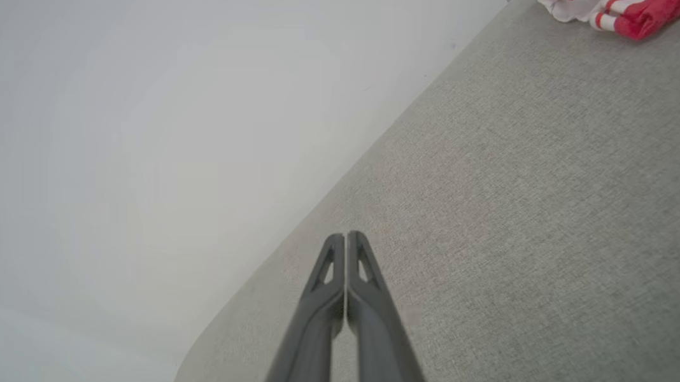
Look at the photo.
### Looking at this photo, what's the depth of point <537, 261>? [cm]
16.8 cm.

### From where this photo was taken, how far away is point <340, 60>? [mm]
533 mm.

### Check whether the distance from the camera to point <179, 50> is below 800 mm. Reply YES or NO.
YES.

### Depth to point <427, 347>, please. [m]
0.195 m.

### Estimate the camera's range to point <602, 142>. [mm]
173 mm.

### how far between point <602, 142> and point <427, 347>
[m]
0.155 m.

